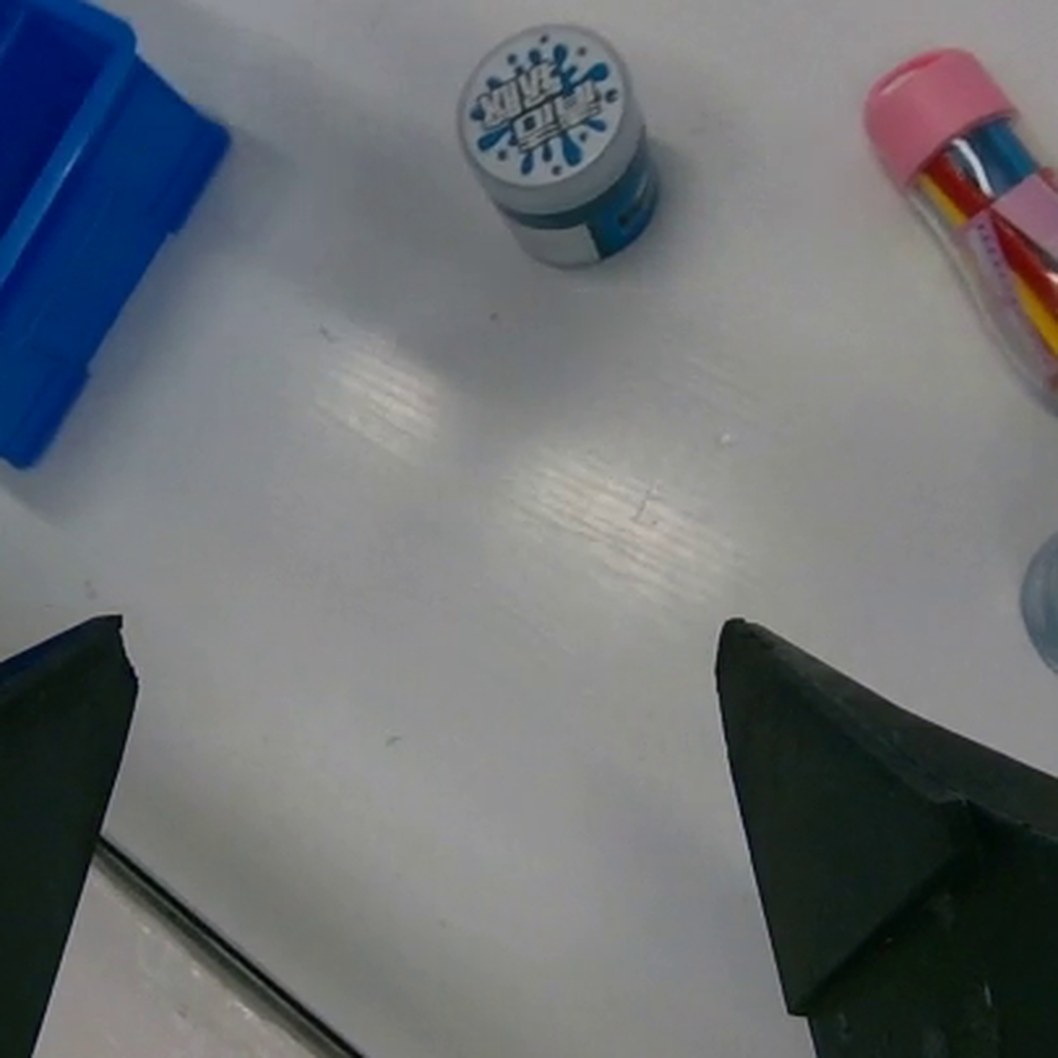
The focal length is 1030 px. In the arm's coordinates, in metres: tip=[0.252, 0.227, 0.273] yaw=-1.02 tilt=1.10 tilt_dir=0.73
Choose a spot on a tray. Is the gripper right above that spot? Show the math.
Tray: pixel (22, 340)
Spot straight below the gripper: (670, 689)
Gap right in the picture ≈ -0.264 m
Gap up in the picture ≈ 0.148 m
Picture right, in the arm's axes = (cos(yaw), sin(yaw)) = (cos(-1.02), sin(-1.02)) = (0.523, -0.852)
Picture up, in the arm's axes = (-sin(yaw), cos(yaw)) = (0.852, 0.523)
Move = gap right · picture right + gap up · picture up = -0.264 · (0.523, -0.852) + 0.148 · (0.852, 0.523) = (-0.012, 0.302) m
New position = tip + move = (0.252, 0.227) + (-0.012, 0.302) = (0.240, 0.529) m
Length of the move = √((-0.012)² + 0.302²) = 0.302 m
Lined up (within 0.02 m)? 0.302 ≥ 0.02, so no
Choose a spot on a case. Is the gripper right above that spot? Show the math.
Case: pixel (1028, 222)
Spot straight below the gripper: (670, 689)
Gap right in the picture ≈ 0.127 m
Gap up in the picture ≈ 0.147 m
Picture right, in the arm's axes = (cos(yaw), sin(yaw)) = (cos(-1.02), sin(-1.02)) = (0.523, -0.852)
Picture up, in the arm's axes = (-sin(yaw), cos(yaw)) = (0.852, 0.523)
Move = gap right · picture right + gap up · picture up = 0.127 · (0.523, -0.852) + 0.147 · (0.852, 0.523) = (0.192, -0.031) m
New position = tip + move = (0.252, 0.227) + (0.192, -0.031) = (0.444, 0.196) m
Length of the move = √(0.192² + (-0.031)²) = 0.194 m
Lined up (within 0.02 m)? 0.194 ≥ 0.02, so no
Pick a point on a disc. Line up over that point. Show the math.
Disc: pixel (558, 144)
Spot straight below the gripper: (670, 689)
Gap right in the picture ≈ -0.021 m
Gap up in the picture ≈ 0.185 m
Picture right, in the arm's axes = (cos(yaw), sin(yaw)) = (cos(-1.02), sin(-1.02)) = (0.523, -0.852)
Picture up, in the arm's axes = (-sin(yaw), cos(yaw)) = (0.852, 0.523)
Move = gap right · picture right + gap up · picture up = -0.021 · (0.523, -0.852) + 0.185 · (0.852, 0.523) = (0.147, 0.115) m
New position = tip + move = (0.252, 0.227) + (0.147, 0.115) = (0.399, 0.342) m
Length of the move = √(0.147² + 0.115²) = 0.187 m
Lined up already (within 0.02 m)? 0.187 ≥ 0.02, so no
